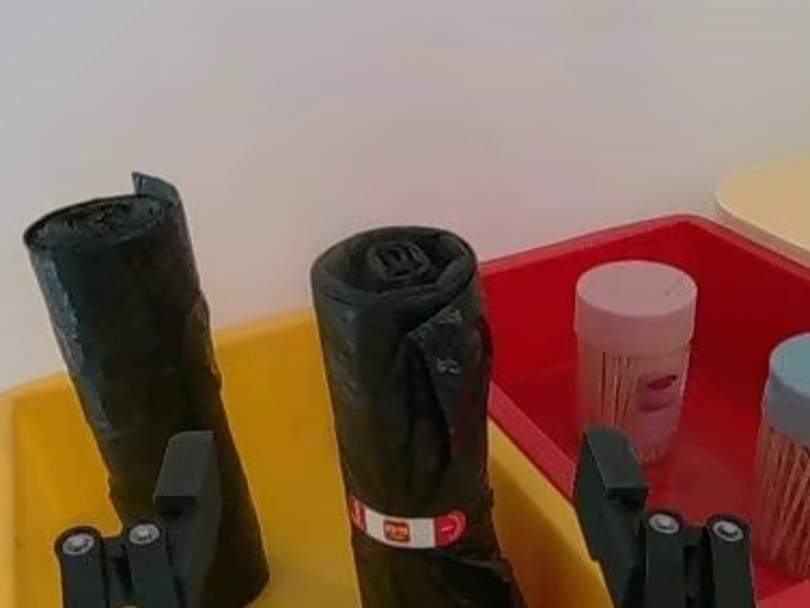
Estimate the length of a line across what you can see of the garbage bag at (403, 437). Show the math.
Real span: about 4.0 cm
Opposite edges: (340, 447), (487, 424)
Span in pixels = sqrt((487 - 340)^2 + (447 - 424)^2) = 149 px
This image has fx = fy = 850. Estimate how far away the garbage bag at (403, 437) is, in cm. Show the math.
Distance = focal length * real span / span in pixels = 850 * 4.0 / 149 = 22.8 cm
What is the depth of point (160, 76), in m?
0.406
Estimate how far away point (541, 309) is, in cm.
44.2
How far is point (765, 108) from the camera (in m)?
0.547
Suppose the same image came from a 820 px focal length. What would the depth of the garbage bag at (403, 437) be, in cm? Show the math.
Distance = focal length * real span / span in pixels = 820 * 4.0 / 149 = 22.0 cm
